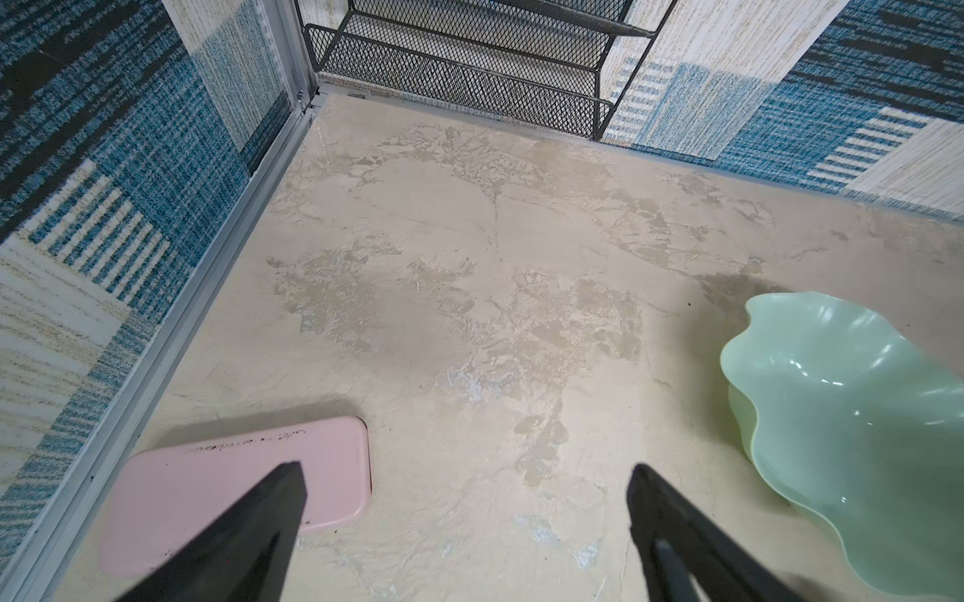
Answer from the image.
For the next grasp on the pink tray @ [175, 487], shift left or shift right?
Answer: Left
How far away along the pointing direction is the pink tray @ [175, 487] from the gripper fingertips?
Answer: About 3.5 inches
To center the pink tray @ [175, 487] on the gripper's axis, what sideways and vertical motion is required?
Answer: 7.5 inches to the left and 4.9 inches down
